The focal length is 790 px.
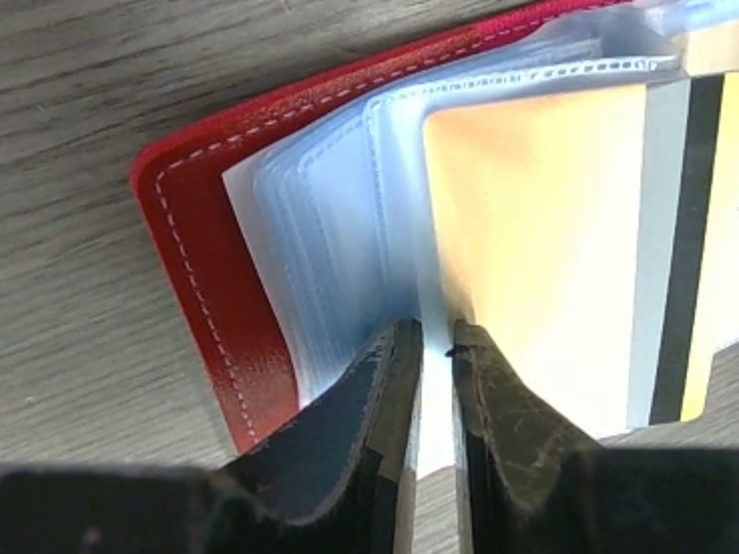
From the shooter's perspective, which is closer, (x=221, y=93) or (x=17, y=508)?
(x=17, y=508)

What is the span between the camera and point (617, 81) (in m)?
0.121

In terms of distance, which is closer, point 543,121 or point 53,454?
point 543,121

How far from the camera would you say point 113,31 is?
10.8 cm

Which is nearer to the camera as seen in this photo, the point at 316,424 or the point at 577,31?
the point at 316,424

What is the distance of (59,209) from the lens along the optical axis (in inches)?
4.70

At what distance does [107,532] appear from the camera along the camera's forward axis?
0.034 m

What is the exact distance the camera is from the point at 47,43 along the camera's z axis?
106 mm

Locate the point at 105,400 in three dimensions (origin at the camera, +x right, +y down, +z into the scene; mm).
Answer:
(-45, 21, 142)

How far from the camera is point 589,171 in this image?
128 mm

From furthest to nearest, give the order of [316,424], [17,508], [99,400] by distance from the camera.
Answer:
[99,400] > [316,424] > [17,508]

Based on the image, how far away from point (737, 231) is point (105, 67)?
138 mm

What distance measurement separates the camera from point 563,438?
0.286ft

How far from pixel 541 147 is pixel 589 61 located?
0.016 meters

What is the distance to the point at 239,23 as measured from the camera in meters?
0.113

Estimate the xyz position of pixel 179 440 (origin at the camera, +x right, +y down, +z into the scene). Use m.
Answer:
(-0.035, 0.031, 0.154)

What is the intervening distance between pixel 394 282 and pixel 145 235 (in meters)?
0.042

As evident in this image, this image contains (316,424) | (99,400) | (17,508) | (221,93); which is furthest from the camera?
(99,400)

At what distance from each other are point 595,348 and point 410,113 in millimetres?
64

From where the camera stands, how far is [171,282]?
0.129m

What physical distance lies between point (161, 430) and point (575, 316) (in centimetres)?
8.0

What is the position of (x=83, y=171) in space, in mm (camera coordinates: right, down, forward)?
(-41, -15, 117)

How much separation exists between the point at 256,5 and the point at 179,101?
0.018 meters
